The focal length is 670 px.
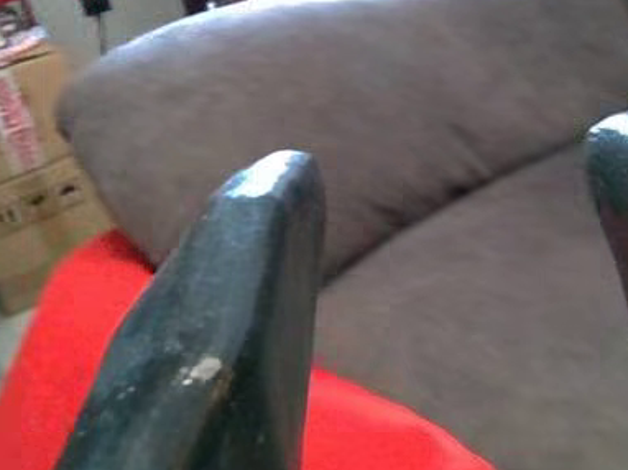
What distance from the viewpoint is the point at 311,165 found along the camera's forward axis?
95 millimetres

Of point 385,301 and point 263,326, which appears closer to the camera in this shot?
point 263,326

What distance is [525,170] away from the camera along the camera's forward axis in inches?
22.34

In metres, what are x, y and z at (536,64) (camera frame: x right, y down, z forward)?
(0.210, -0.161, 0.599)

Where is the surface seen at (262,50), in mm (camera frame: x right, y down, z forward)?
(-42, -148, 528)

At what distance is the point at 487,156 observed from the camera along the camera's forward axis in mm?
557

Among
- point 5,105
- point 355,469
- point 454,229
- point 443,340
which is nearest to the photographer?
point 355,469

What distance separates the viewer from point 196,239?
2.81 inches

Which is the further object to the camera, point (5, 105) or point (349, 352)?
point (5, 105)

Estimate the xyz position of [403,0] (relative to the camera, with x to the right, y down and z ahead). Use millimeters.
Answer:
(82, -217, 594)

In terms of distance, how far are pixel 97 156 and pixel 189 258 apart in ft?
1.535

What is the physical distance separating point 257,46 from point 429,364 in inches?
11.24

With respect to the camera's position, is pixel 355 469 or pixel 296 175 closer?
pixel 296 175

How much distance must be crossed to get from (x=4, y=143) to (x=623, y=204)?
3.978 ft

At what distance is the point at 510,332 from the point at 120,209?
28.7 cm

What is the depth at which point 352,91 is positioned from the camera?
1.705 feet

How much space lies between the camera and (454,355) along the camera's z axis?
0.410 metres

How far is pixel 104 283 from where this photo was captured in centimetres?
49.8

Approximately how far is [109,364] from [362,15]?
54.9 centimetres

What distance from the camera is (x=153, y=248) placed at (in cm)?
48.3

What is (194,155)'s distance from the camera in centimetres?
47.7

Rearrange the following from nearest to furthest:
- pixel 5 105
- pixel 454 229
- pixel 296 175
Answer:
pixel 296 175 → pixel 454 229 → pixel 5 105

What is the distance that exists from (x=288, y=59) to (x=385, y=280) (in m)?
0.192
